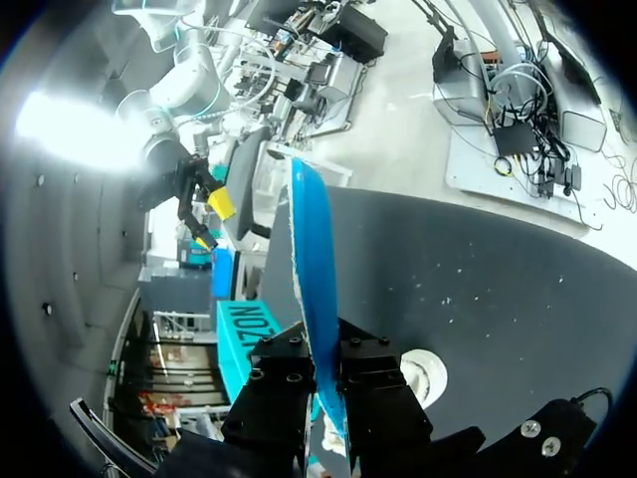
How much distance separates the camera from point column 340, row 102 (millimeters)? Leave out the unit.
1547

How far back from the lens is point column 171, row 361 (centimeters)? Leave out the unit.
265.5

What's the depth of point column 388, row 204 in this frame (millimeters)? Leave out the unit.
297

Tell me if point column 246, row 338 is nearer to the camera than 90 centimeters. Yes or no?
yes

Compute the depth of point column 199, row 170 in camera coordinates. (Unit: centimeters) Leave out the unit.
22.6

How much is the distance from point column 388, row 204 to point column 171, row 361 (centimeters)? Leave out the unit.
435.6

